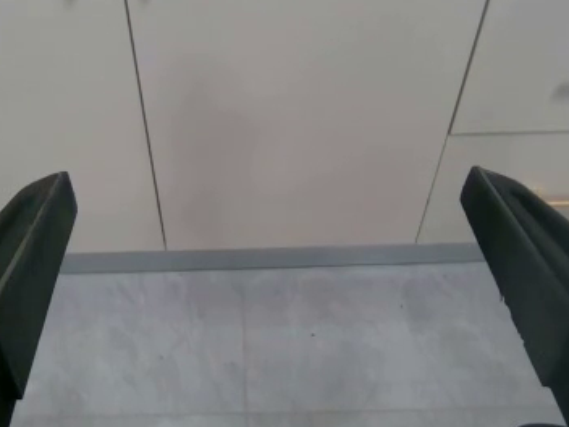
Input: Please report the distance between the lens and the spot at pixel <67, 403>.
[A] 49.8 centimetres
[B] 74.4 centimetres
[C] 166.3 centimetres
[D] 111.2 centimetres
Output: [B] 74.4 centimetres
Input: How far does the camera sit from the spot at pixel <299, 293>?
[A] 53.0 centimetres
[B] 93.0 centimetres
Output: [B] 93.0 centimetres
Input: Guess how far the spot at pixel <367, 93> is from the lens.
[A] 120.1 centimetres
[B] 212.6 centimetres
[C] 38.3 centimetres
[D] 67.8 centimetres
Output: [D] 67.8 centimetres
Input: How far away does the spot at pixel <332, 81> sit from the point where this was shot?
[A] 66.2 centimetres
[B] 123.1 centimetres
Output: [A] 66.2 centimetres
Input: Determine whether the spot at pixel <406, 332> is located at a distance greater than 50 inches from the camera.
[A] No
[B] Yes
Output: [A] No
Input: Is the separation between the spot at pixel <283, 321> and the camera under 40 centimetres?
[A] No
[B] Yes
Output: [A] No
